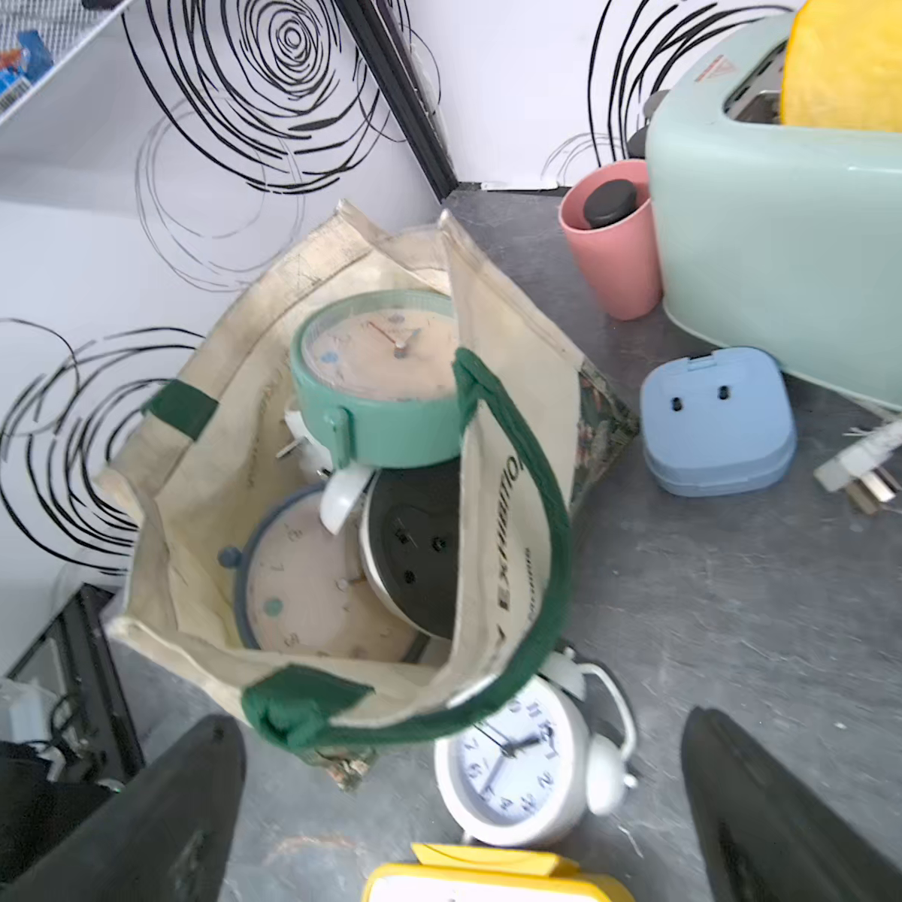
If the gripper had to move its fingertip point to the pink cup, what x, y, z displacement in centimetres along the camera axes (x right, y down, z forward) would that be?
(11.9, -19.4, 29.8)
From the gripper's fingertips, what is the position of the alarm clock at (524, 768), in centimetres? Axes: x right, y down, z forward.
(3.5, 12.0, 19.5)
